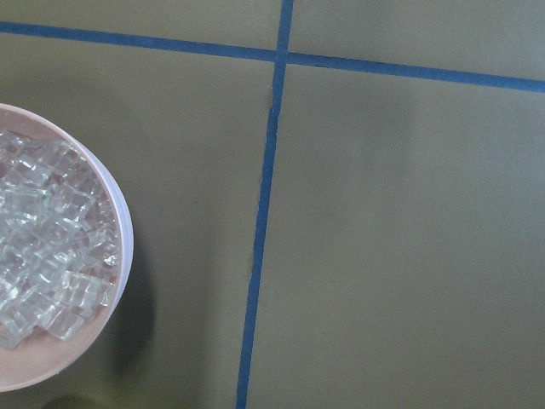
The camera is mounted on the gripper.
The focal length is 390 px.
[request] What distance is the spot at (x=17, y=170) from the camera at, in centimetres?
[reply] Roughly 30.5 centimetres.
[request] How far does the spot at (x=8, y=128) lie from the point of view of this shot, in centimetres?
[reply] I'd say 30.2 centimetres.
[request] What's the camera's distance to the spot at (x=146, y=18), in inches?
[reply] Looks like 14.0 inches.
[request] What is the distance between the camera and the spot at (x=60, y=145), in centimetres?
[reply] Roughly 30.4 centimetres.
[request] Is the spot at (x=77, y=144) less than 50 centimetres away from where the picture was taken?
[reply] yes
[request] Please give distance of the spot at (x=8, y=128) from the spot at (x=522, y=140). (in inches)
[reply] It's about 17.0 inches.
